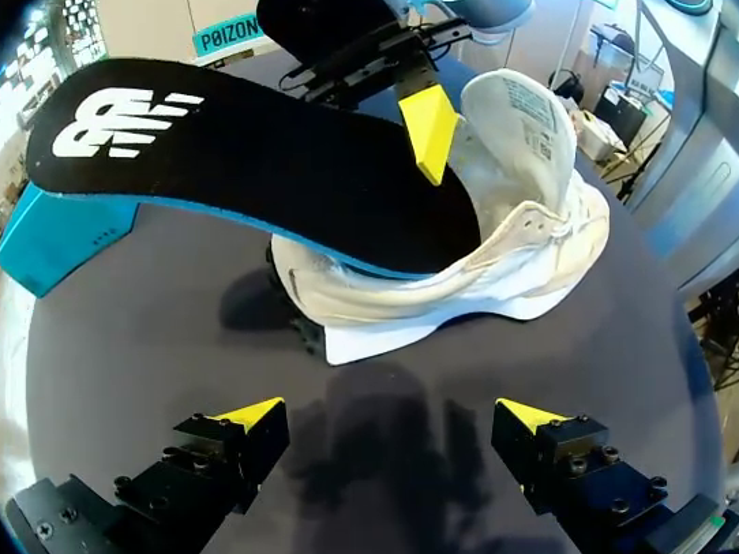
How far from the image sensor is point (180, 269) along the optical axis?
0.805ft

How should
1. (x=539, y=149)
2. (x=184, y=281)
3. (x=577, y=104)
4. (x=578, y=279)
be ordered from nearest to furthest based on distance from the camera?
(x=539, y=149), (x=578, y=279), (x=184, y=281), (x=577, y=104)

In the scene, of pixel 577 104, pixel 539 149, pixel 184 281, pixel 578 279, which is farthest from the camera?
pixel 577 104

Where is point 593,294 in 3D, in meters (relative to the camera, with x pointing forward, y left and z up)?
(0.214, -0.212, -0.013)

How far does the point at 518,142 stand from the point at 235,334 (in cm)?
23.9

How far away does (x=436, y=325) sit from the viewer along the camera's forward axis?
19.3 centimetres

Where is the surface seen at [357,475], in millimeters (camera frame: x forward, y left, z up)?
(157, 10, -129)

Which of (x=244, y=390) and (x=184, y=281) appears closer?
(x=244, y=390)

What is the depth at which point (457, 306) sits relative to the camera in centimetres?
16.7

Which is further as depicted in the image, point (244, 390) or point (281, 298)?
point (281, 298)

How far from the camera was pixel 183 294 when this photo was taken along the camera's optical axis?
0.23 m

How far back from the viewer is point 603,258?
0.23m

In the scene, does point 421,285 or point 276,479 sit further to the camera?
point 276,479

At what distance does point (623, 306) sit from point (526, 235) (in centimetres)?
19.7

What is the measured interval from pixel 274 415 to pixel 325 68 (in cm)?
18.5

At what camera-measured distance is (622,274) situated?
22.3cm

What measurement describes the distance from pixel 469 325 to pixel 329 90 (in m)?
0.19

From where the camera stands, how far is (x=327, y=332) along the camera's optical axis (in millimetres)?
171

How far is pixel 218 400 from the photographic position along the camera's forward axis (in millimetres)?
183

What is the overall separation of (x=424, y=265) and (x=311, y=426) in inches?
5.27

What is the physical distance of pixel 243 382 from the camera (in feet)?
0.63

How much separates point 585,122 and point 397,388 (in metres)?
2.29

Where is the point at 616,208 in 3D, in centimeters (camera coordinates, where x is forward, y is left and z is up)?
(27.4, -32.9, 10.1)
